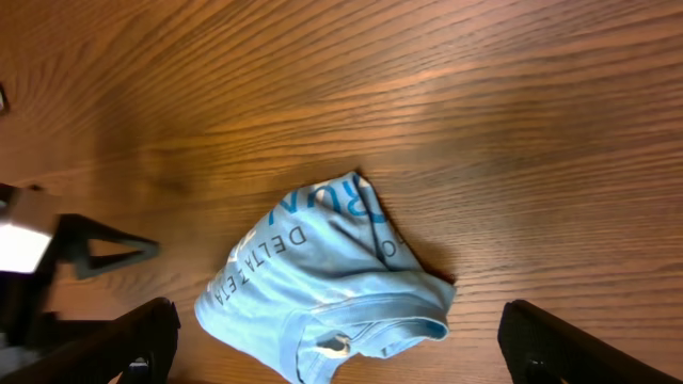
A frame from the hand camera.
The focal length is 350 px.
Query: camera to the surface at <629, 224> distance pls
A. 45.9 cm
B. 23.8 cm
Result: B.
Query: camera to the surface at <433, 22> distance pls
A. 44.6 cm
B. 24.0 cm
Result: B.
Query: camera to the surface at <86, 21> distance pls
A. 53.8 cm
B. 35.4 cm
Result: B.
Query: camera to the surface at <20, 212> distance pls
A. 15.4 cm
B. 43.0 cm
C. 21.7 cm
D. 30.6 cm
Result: C.
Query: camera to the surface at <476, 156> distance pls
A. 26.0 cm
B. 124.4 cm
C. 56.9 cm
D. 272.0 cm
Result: A.
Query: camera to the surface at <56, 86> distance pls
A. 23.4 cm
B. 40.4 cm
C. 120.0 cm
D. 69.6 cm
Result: B.
